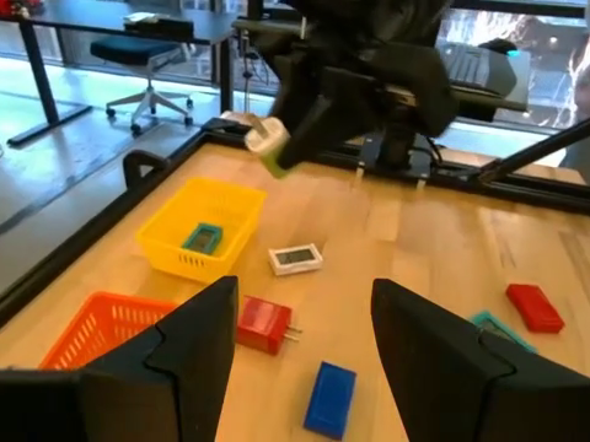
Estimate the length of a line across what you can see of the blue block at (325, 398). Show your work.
Actual size ≈ 3.6 cm
Edge pixels: (310, 394), (351, 406)
Size in pixels = sqrt((351 - 310)^2 + (406 - 394)^2) = 43 px
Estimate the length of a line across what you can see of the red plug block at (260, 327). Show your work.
Actual size ≈ 5.0 cm
Edge pixels: (254, 348), (269, 301)
Size in pixels = sqrt((269 - 254)^2 + (348 - 301)^2) = 49 px
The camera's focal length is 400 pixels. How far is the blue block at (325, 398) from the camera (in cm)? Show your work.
Depth = focal length * actual size / size in pixels = 400 * 3.6 / 43 = 33.5 cm
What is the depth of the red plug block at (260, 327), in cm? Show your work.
Depth = focal length * actual size / size in pixels = 400 * 5.0 / 49 = 40.8 cm
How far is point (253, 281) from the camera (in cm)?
48.6
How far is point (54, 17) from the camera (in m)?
2.046
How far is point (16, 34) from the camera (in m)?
3.622
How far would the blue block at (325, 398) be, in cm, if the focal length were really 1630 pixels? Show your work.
Depth = focal length * actual size / size in pixels = 1630 * 3.6 / 43 = 136.5 cm
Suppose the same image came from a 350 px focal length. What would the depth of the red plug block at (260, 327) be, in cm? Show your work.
Depth = focal length * actual size / size in pixels = 350 * 5.0 / 49 = 35.7 cm
